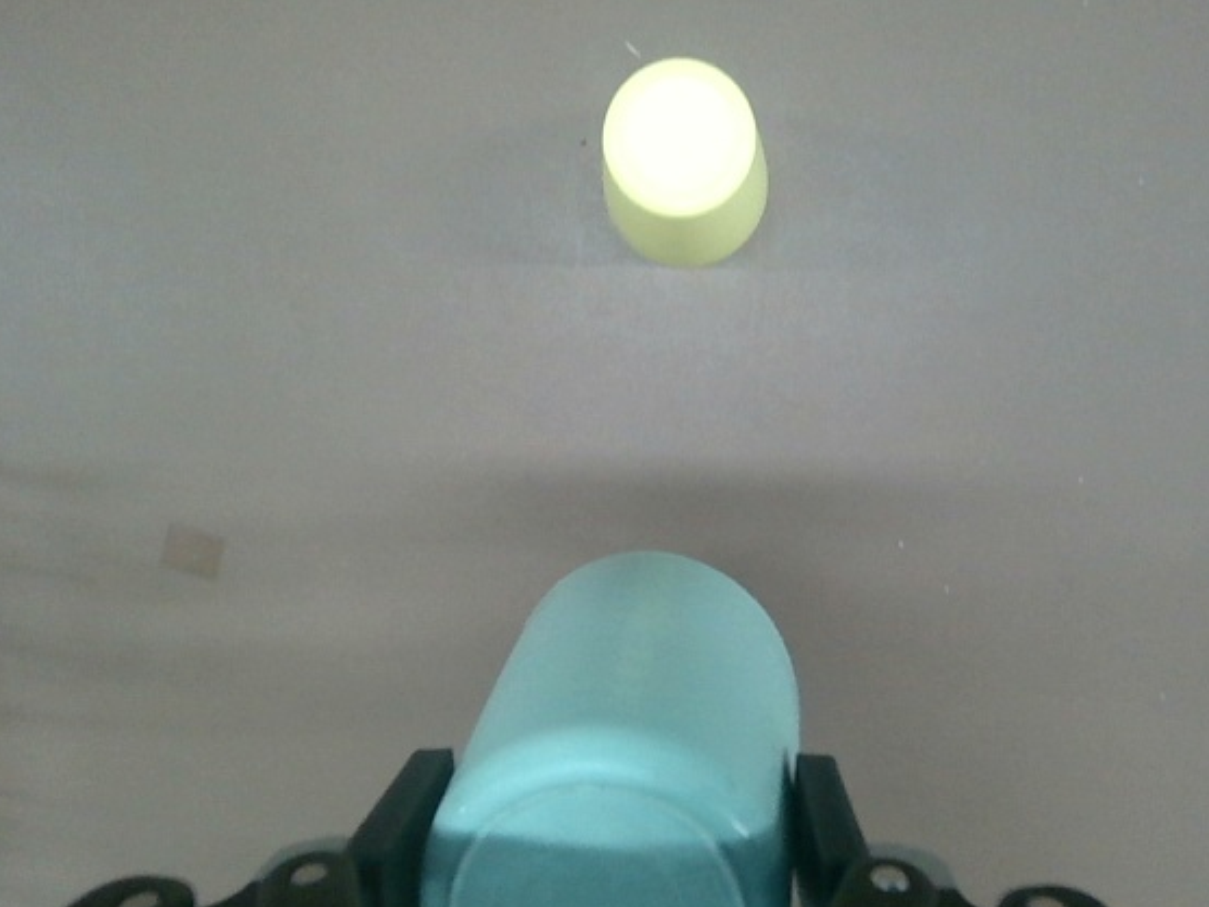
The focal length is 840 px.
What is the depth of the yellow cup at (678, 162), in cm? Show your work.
Actual size ≈ 6.0 cm
Edge pixels: (601, 170), (763, 154)
Apparent size = √((763 − 601)² + (170 − 154)²) = 163 px
Depth = focal length × actual size / apparent size = 840 × 6.0 / 163 = 30.9 cm
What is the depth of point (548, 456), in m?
0.405
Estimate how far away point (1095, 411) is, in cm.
39.3
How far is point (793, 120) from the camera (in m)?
0.379
